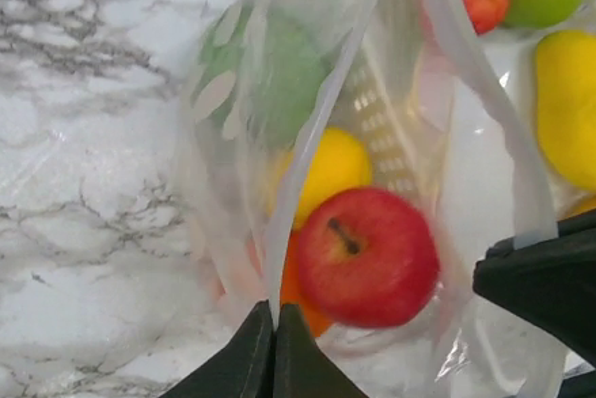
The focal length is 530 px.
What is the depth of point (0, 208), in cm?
33.4
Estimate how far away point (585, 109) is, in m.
0.371
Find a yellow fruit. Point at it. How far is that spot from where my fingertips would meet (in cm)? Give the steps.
Where the fingertips would meet: at (279, 313), depth ≈ 14.9 cm
Yellow fruit: at (587, 106), depth ≈ 37.0 cm
Ahead = object depth − fingertip depth = 37.0 − 14.9 = 22.1 cm
Right of the fingertips ≈ 20.6 cm
Down from the fingertips ≈ -11.6 cm
Straight-line distance = √(ahead² + right² + down²) = √(22.1² + 20.6² + (-11.6)²) = 32.4 cm
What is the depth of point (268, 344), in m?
0.109
